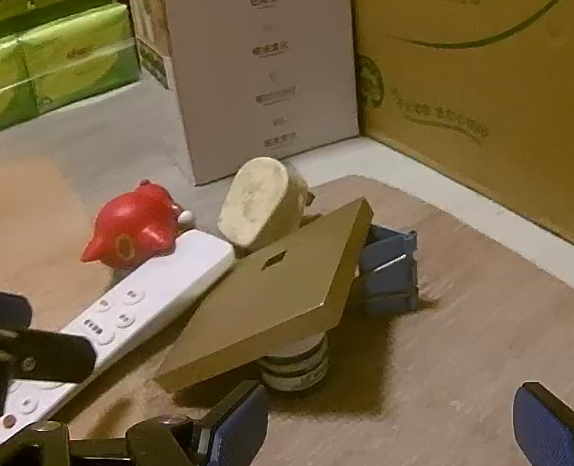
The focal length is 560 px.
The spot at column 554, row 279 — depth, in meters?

approximately 0.254 m

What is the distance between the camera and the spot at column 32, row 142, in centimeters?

approximately 53.6 cm

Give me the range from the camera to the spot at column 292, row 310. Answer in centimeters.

approximately 18.6 cm

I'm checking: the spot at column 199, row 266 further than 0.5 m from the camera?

nope

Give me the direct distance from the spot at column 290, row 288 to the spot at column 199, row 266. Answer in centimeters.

approximately 7.3 cm

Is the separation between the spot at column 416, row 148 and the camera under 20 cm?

nope

